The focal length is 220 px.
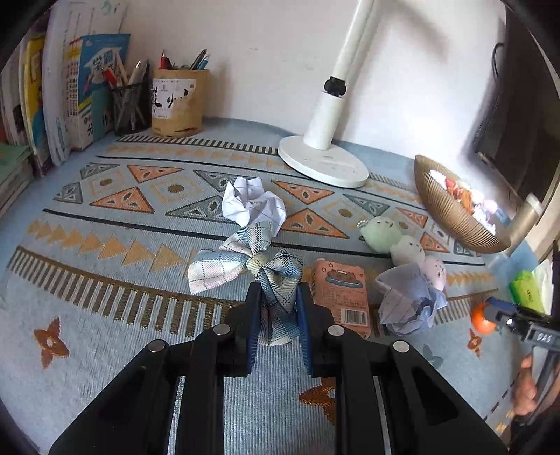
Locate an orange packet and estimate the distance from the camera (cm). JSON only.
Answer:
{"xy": [341, 294], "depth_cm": 13.3}

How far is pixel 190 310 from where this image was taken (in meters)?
0.121

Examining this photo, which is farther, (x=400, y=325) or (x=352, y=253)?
(x=352, y=253)

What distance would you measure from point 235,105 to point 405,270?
0.366 m

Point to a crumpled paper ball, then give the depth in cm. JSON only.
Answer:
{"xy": [252, 206], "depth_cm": 16.5}

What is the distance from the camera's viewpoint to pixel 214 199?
20.1cm

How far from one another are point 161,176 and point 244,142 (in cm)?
15.2

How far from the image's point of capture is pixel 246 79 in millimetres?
298

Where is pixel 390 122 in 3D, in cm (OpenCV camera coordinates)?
(22.7, -22.7, 35.1)

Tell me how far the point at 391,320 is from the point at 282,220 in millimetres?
114

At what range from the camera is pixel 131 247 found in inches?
5.50

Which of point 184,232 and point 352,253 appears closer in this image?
point 184,232

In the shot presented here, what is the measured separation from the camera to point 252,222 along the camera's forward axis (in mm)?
161

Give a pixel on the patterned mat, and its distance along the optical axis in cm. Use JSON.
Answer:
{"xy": [115, 224], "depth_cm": 15.0}

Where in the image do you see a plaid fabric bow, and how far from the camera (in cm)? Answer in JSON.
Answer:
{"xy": [245, 260], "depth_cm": 12.9}

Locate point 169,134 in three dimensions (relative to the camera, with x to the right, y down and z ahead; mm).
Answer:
(-166, -155, 277)

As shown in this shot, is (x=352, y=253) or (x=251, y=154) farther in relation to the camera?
(x=251, y=154)

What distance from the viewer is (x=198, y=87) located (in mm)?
250

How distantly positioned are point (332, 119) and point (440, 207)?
0.680ft

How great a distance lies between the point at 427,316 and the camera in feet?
0.382

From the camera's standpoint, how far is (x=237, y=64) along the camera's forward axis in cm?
27.7
